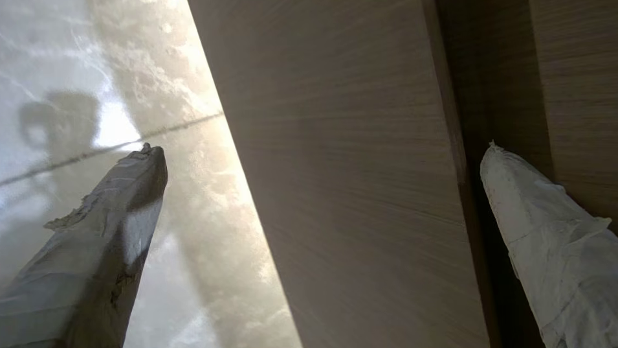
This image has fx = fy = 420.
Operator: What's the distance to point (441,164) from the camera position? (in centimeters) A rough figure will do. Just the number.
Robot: 13
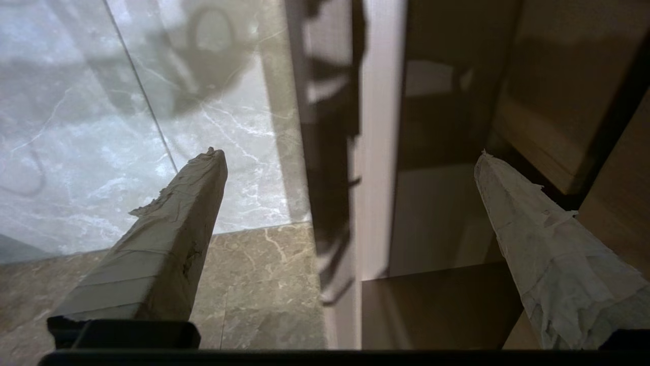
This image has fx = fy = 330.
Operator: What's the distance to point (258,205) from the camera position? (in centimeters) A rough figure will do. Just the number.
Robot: 73
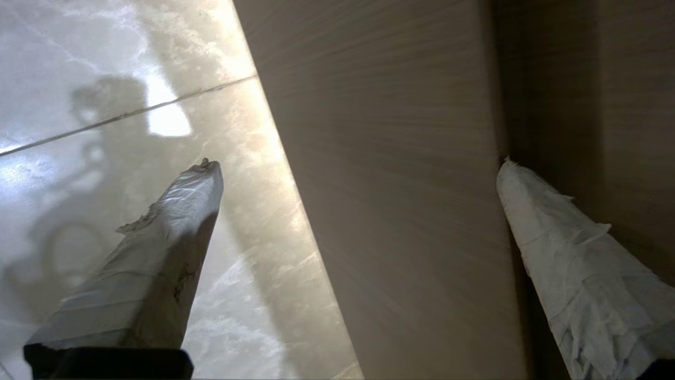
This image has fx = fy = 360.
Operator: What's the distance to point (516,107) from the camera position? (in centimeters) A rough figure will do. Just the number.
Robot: 12
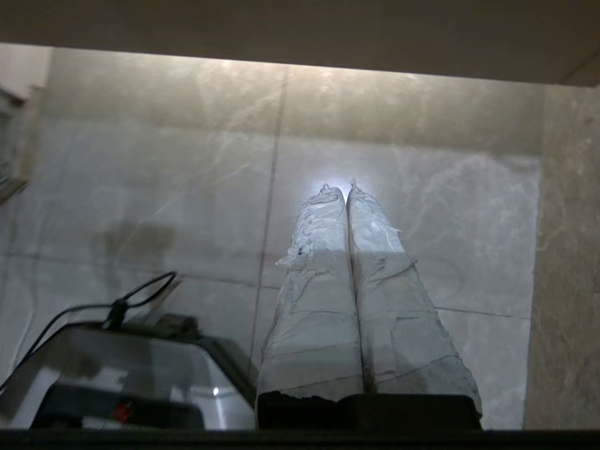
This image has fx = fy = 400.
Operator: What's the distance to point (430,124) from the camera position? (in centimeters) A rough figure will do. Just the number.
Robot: 88
